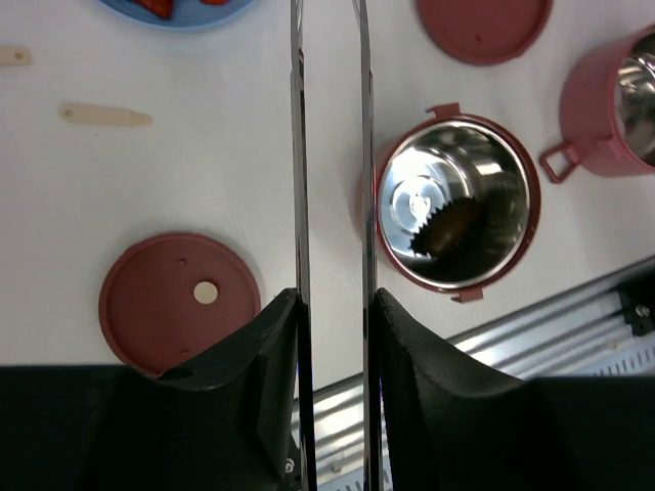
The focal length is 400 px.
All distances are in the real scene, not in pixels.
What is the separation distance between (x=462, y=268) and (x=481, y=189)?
0.274ft

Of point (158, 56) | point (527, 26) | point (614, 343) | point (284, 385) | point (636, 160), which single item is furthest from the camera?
point (614, 343)

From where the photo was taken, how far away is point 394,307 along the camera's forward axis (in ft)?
0.40

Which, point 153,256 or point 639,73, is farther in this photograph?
point 639,73

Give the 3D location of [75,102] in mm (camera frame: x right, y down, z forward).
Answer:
(-225, -125, 345)

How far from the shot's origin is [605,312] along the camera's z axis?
0.47 m

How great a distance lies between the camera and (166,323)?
0.38 meters

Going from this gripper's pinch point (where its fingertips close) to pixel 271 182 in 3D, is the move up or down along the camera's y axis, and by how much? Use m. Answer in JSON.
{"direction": "up", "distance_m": 0.080}

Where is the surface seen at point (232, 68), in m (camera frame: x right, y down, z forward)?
(-0.092, -0.164, 0.365)

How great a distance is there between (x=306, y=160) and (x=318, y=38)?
0.377ft

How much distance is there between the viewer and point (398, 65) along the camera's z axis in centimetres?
39.3

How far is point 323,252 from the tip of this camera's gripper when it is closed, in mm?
251

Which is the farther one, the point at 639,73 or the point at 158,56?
the point at 639,73

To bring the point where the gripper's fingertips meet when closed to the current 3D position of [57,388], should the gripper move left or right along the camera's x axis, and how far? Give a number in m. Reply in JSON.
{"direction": "left", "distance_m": 0.024}

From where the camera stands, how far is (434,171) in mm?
405

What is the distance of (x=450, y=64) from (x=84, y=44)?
0.34 meters

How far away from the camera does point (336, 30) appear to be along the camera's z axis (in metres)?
0.38

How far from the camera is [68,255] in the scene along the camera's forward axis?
35.8cm

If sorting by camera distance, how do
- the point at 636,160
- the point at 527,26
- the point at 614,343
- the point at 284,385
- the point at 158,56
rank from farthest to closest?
the point at 614,343
the point at 527,26
the point at 636,160
the point at 158,56
the point at 284,385

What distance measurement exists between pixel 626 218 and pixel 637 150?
77 millimetres

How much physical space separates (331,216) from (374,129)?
0.10 metres

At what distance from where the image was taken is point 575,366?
0.47m

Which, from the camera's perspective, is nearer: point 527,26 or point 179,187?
point 179,187

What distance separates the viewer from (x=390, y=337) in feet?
0.33

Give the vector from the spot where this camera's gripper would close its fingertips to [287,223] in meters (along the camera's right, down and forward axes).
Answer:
(-0.046, -0.041, 0.241)

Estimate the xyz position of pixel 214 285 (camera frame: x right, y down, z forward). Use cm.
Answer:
(-11.2, 3.7, 37.7)

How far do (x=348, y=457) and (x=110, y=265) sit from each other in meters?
0.31
